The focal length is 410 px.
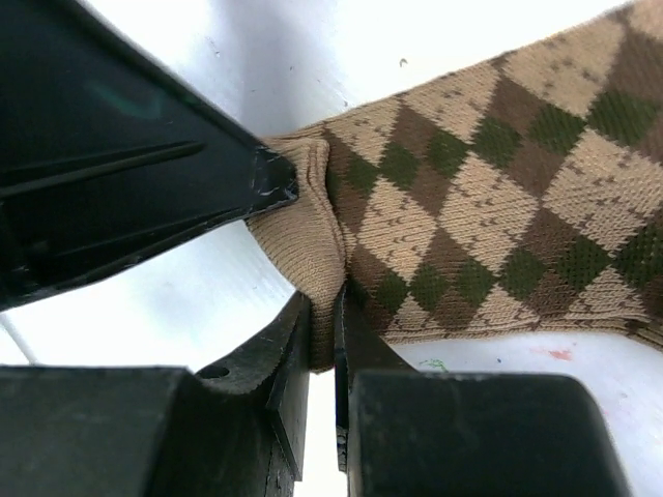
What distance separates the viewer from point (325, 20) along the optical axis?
133 mm

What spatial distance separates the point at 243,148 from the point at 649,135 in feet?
0.346

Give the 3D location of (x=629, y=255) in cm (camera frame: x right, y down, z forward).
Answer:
(7.6, 0.2, 10.6)

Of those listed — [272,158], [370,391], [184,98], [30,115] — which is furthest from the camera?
[272,158]

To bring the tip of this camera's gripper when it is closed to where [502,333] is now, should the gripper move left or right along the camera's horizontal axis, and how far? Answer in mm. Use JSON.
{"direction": "right", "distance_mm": 57}

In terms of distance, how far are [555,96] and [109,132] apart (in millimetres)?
113

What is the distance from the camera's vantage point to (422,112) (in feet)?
0.408

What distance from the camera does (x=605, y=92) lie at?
10.3cm

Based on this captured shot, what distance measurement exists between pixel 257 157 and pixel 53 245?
56mm

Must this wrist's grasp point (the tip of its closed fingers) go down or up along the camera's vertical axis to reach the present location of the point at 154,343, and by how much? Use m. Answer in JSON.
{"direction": "down", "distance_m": 0.031}

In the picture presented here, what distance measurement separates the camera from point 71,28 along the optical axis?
0.269ft

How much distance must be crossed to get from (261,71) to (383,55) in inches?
1.85

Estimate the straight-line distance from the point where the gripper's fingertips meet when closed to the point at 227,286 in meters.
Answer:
0.052

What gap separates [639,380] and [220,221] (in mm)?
130

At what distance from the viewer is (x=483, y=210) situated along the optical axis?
0.121 m

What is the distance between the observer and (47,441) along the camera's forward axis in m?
0.030

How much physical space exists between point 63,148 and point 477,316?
0.119 metres

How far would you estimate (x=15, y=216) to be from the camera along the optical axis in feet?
0.272

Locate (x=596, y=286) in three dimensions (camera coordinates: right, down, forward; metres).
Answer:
(0.071, 0.011, 0.112)

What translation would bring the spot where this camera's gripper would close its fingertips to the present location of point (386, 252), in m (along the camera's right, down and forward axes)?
(0.021, -0.017, -0.014)

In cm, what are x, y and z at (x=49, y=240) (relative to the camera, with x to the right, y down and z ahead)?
(-6.4, -0.1, 8.9)

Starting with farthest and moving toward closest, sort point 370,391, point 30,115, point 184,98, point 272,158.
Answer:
point 272,158, point 184,98, point 30,115, point 370,391

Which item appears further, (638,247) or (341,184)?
(341,184)

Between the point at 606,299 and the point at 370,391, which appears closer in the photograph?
the point at 370,391

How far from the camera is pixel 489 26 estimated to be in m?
0.114

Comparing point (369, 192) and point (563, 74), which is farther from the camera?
point (369, 192)

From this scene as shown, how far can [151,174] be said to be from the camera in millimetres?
101
